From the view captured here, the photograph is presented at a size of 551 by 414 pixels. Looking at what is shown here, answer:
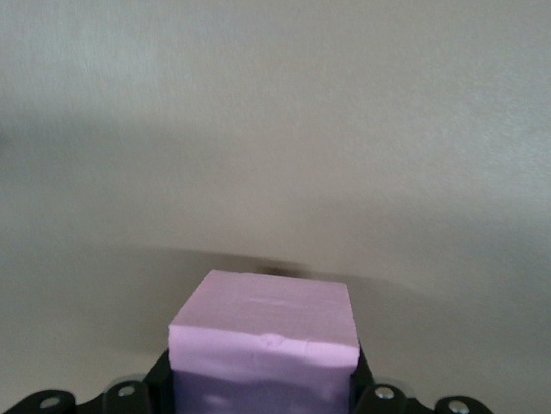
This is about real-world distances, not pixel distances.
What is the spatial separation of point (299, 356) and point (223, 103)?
133mm

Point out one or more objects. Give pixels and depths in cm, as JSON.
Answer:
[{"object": "pink block", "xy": [263, 320], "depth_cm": 13.3}]

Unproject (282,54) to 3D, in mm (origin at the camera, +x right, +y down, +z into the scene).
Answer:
(3, -76, 198)

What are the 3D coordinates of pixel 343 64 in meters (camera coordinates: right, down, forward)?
(0.034, -0.072, 0.197)

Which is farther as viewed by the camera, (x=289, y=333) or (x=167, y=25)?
(x=167, y=25)

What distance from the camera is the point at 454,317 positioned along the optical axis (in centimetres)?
21.5

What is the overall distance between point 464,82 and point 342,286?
12.0cm

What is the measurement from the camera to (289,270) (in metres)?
0.215

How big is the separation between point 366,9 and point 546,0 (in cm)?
8.8

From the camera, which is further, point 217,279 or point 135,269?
point 135,269

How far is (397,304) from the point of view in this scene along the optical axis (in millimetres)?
215

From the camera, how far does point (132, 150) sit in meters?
0.209

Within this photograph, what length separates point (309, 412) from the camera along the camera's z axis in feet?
0.411

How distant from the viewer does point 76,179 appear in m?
0.213

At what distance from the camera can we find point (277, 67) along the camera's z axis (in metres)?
0.199

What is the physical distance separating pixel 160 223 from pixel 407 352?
0.515 ft

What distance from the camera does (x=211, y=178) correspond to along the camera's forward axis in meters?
0.209

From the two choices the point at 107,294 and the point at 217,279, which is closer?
the point at 217,279
